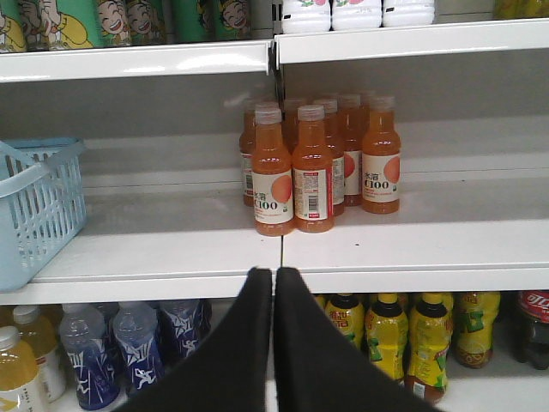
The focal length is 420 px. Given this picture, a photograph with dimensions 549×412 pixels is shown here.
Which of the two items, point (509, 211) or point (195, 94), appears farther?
point (195, 94)

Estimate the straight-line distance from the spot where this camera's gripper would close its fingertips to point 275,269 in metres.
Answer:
0.465

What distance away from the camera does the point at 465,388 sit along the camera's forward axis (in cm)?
73.6

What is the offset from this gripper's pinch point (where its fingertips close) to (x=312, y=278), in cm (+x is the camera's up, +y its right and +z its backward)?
(-8.5, 5.3, -44.9)

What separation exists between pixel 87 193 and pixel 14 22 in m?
0.451

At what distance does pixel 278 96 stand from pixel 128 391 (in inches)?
23.45

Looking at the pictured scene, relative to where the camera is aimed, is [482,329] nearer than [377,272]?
No

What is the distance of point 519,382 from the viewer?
74.0cm

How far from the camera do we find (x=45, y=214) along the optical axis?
61.4 centimetres

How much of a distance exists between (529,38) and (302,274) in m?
0.376

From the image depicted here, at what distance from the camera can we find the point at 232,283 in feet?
1.889

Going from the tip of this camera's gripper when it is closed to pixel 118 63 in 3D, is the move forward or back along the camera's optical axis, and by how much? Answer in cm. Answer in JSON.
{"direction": "forward", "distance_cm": 35.2}

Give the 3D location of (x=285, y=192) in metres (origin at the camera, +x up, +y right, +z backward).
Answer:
(0.000, 0.019, -0.649)

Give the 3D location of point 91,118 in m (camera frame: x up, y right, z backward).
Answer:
(0.150, -0.363, -0.858)

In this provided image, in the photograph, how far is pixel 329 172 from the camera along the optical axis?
0.650 metres

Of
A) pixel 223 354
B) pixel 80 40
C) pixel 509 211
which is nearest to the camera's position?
pixel 223 354

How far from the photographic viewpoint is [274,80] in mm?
824

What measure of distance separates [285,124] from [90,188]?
1.576 feet

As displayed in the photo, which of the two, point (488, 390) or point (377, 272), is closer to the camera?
point (377, 272)

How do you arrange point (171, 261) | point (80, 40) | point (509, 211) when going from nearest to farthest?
point (80, 40) < point (171, 261) < point (509, 211)

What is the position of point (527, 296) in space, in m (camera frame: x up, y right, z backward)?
(-0.179, 0.442, -0.739)

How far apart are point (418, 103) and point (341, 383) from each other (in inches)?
32.85

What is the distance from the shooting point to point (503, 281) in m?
0.553

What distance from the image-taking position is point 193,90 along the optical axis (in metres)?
0.832

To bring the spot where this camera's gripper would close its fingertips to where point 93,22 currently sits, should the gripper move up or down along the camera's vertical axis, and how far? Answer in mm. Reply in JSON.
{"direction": "up", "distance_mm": 236}

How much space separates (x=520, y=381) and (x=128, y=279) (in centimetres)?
68.0

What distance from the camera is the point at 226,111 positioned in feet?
2.769
